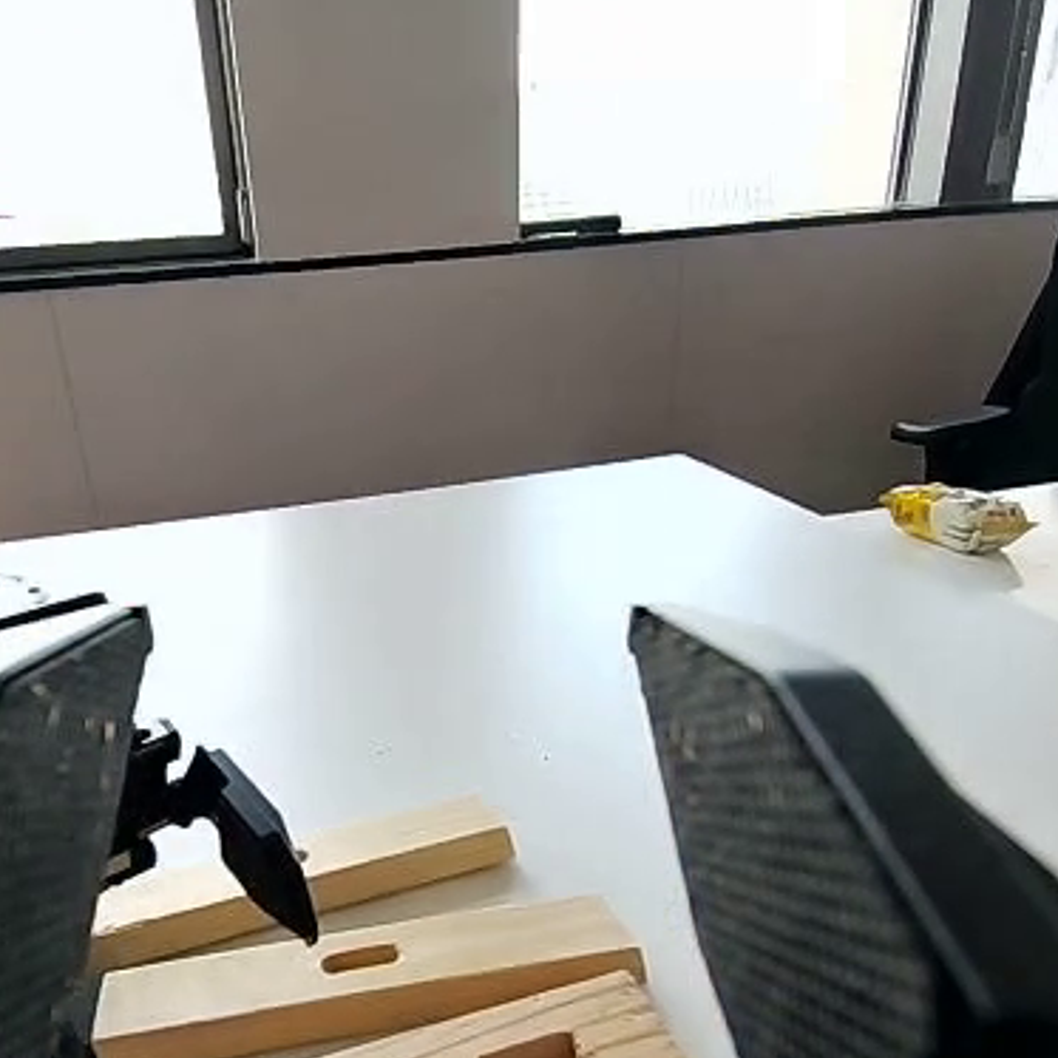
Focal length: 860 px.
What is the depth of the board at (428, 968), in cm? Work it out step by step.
True span: about 19.8 cm
Edge pixels: (94, 1029), (627, 933)
Span in pixels = sqrt((627 - 94)^2 + (1029 - 933)^2) = 542 px
Depth = focal length * true span / span in pixels = 860 * 19.8 / 542 = 31.4 cm
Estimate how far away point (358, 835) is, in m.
0.397
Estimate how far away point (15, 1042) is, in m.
0.072
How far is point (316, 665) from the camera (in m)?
0.581
